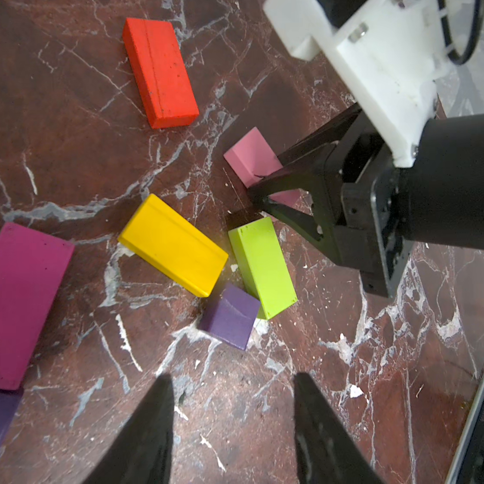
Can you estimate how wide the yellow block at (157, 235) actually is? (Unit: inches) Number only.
1.2
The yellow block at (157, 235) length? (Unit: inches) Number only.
2.3
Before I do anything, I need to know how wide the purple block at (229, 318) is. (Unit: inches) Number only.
1.2
